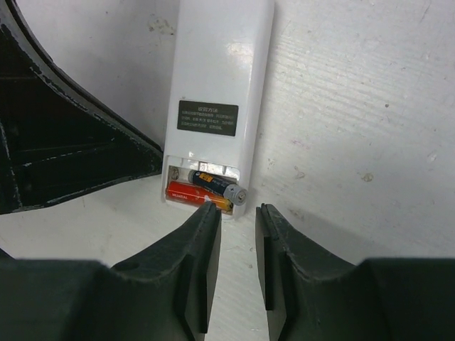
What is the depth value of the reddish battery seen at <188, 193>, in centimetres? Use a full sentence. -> The z-distance from the camera to the reddish battery seen at <188, 193> is 19 centimeters.
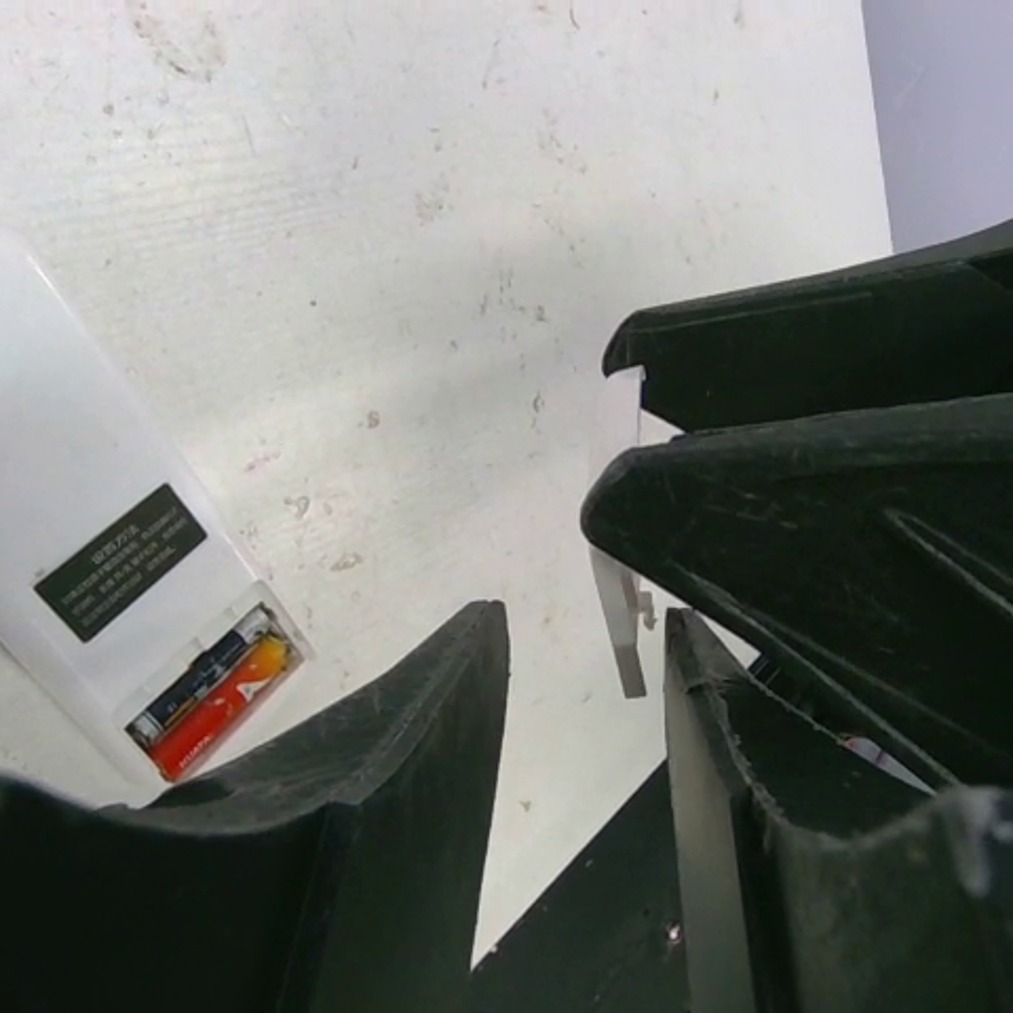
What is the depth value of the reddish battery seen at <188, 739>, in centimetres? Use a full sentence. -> The z-distance from the camera to the reddish battery seen at <188, 739> is 22 centimeters.
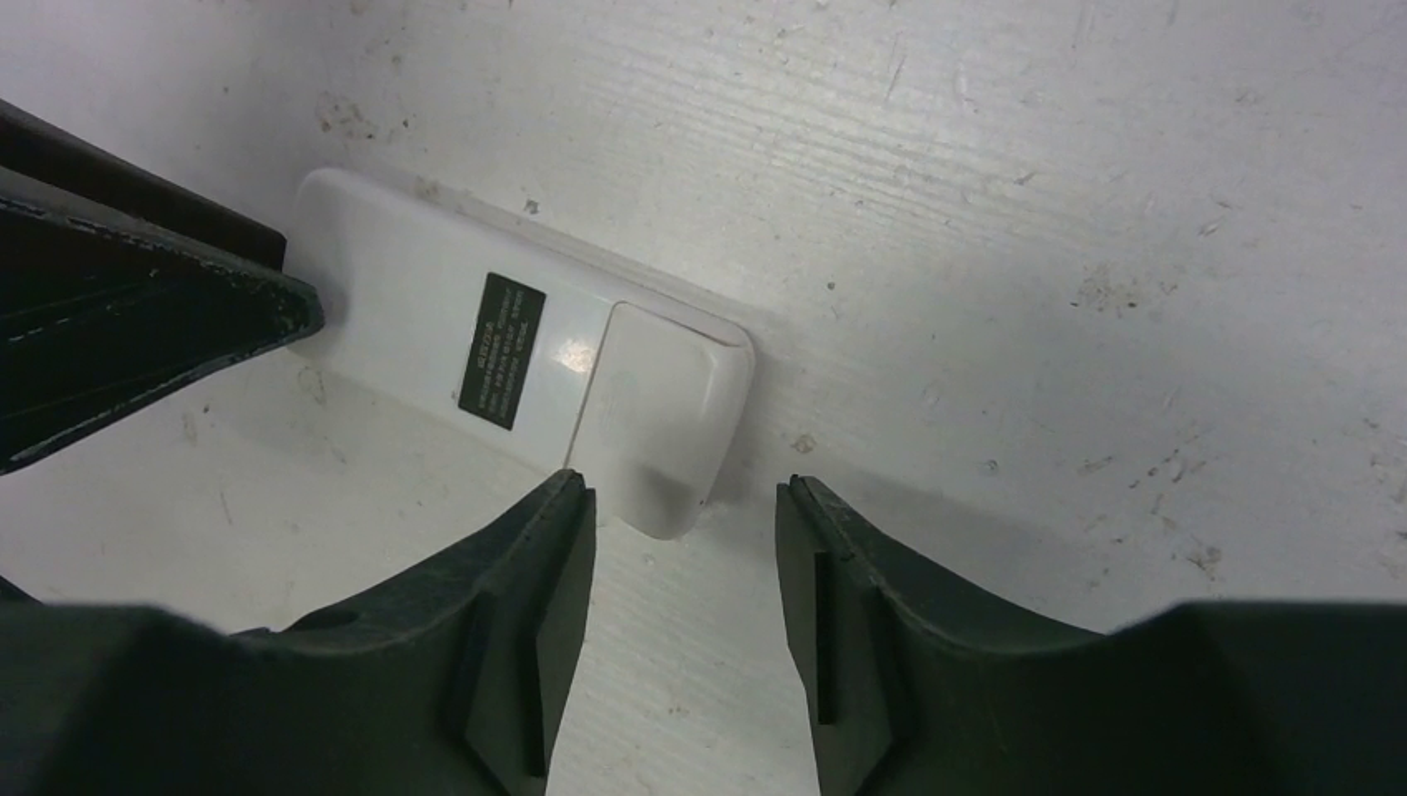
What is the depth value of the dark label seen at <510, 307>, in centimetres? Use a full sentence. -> The z-distance from the camera to the dark label seen at <510, 307> is 18 centimeters.
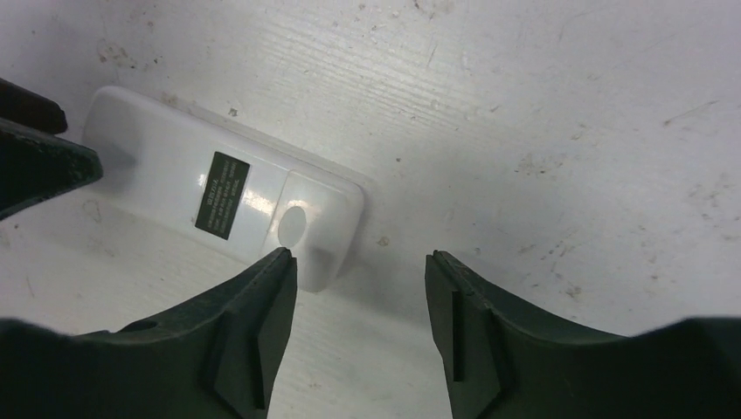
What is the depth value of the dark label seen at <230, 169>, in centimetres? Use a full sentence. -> The z-distance from the camera to the dark label seen at <230, 169> is 17 centimeters.
